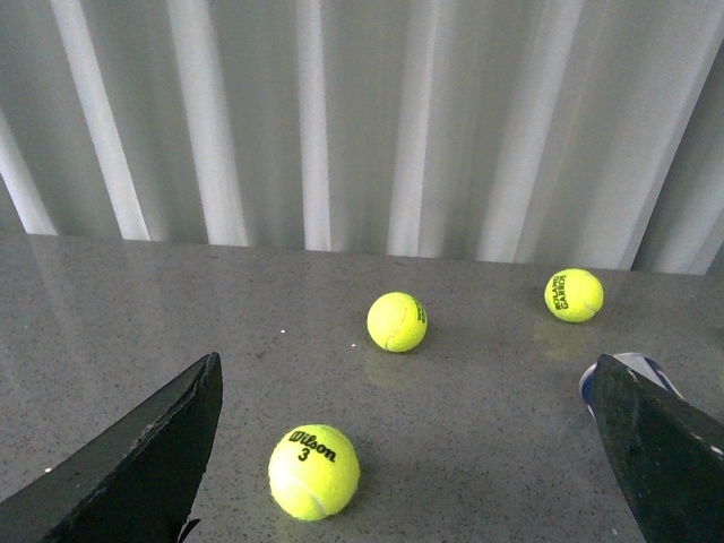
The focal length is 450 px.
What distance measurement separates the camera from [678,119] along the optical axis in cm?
58.7

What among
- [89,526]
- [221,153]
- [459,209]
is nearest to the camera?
[89,526]

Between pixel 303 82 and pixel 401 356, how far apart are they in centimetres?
37.5

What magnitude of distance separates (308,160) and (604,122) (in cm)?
41.5

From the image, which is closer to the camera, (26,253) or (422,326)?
(422,326)

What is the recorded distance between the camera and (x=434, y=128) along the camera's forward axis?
23.87 inches

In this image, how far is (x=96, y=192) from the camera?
72.6cm

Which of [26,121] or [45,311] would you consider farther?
[26,121]

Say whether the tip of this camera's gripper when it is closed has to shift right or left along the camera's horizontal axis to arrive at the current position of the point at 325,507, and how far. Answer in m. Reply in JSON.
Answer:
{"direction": "left", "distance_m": 0.035}

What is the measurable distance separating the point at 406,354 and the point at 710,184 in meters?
0.515

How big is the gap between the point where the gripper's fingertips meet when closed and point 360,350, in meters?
0.428

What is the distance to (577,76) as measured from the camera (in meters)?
0.574

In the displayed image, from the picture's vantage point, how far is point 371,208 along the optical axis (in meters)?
0.701

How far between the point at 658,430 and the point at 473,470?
35.0 centimetres

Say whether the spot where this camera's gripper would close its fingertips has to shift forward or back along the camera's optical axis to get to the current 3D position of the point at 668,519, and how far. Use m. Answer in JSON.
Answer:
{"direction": "back", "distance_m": 0.023}

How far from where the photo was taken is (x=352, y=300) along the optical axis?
61.4 cm

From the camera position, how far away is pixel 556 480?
391 millimetres

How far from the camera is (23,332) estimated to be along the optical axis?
0.525 meters

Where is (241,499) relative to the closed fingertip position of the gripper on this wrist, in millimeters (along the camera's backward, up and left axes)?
(-260, -157, 106)

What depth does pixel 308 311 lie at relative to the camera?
585 millimetres

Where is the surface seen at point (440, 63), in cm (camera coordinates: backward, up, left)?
(-56.2, 26.8, -9.9)

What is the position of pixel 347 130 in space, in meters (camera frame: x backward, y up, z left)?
(-0.627, 0.205, 0.019)

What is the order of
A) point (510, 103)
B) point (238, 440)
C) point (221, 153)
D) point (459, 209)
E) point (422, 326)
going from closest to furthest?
point (238, 440) → point (422, 326) → point (510, 103) → point (221, 153) → point (459, 209)

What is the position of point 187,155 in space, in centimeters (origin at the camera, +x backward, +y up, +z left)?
(-67.5, 18.4, 26.2)

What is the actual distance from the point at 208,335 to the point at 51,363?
16.3 cm

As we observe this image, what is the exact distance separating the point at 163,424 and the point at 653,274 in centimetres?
81.7
